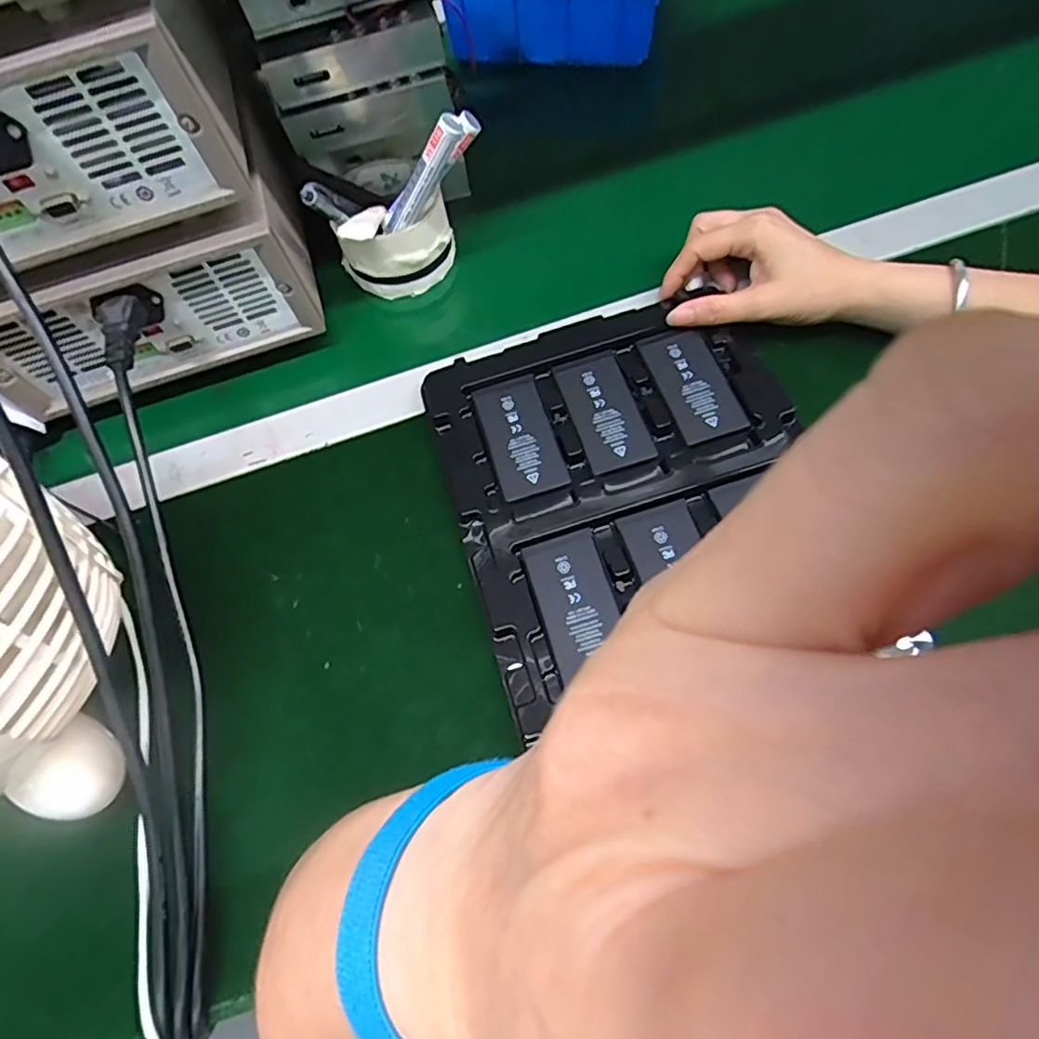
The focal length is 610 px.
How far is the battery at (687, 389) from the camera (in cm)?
39.4
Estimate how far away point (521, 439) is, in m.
0.39
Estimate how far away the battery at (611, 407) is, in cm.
39.2
